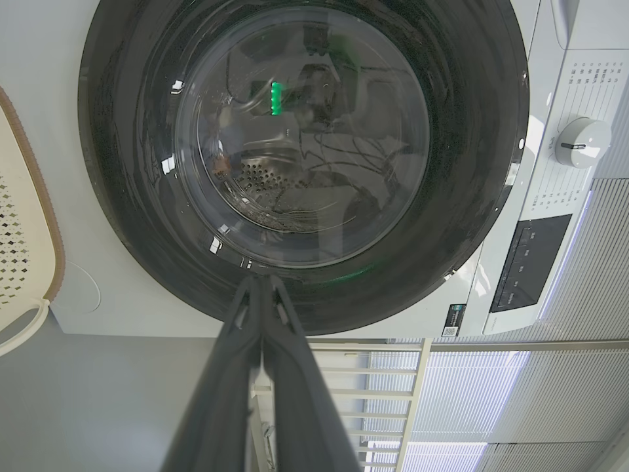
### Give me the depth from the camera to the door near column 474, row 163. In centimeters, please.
30.7 centimeters.

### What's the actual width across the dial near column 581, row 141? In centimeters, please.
5.1 centimeters.

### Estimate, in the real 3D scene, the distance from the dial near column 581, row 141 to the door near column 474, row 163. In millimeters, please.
123 millimeters.

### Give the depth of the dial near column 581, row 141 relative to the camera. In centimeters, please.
31.2 centimeters.

